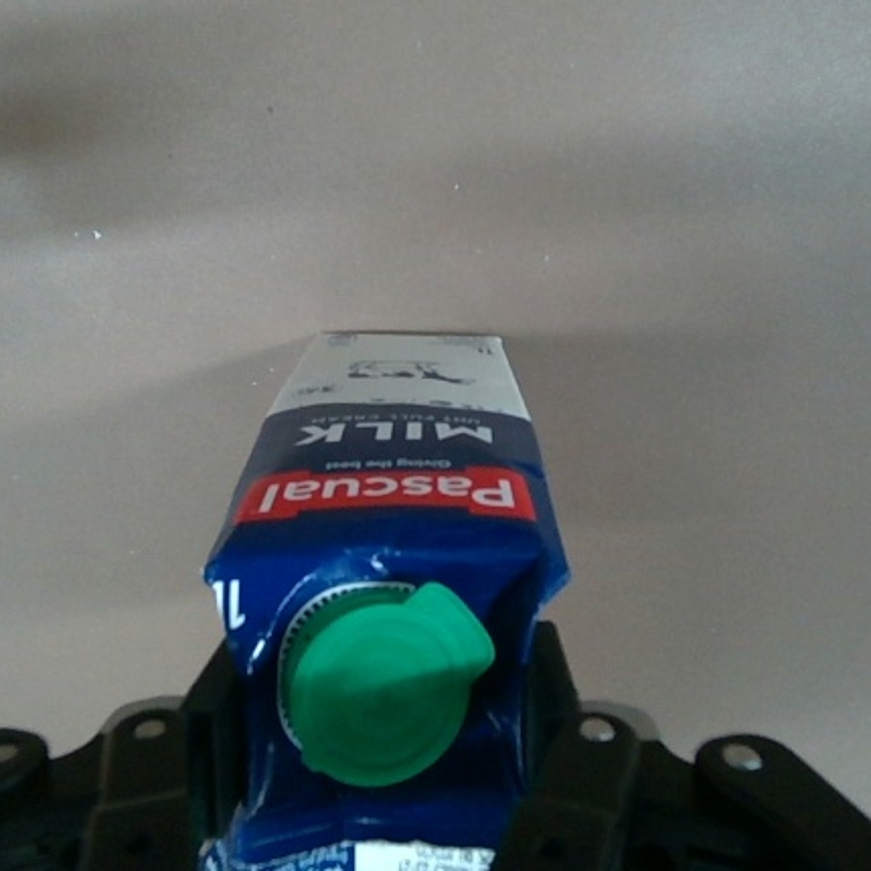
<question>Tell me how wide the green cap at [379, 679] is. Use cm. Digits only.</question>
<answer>3.0</answer>
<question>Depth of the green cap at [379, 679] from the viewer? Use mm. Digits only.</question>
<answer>121</answer>
